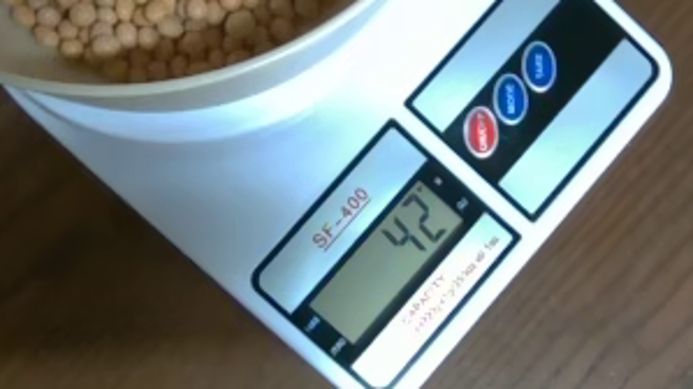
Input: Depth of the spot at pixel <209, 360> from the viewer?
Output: 24.6 cm.
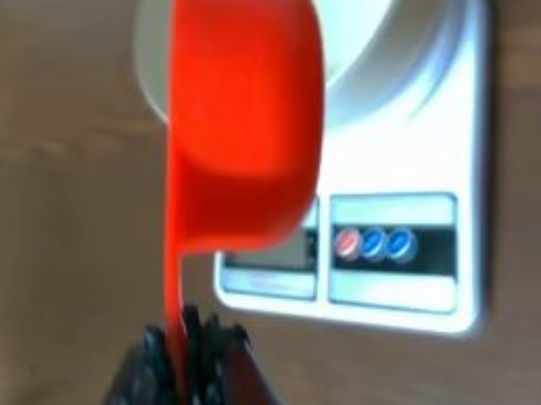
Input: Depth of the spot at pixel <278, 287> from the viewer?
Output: 37.9 cm.
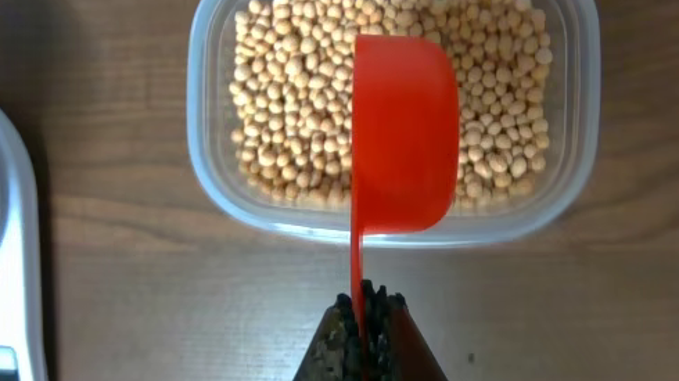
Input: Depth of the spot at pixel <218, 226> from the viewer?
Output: 26.5 cm.
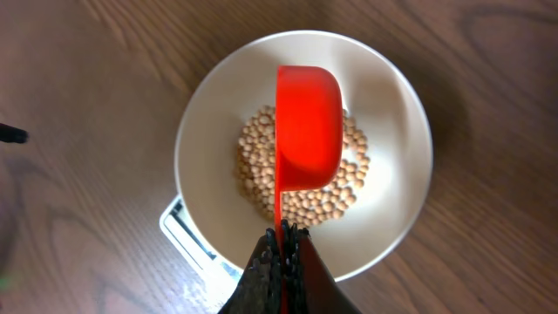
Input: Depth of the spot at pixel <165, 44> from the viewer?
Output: 34.5 cm.
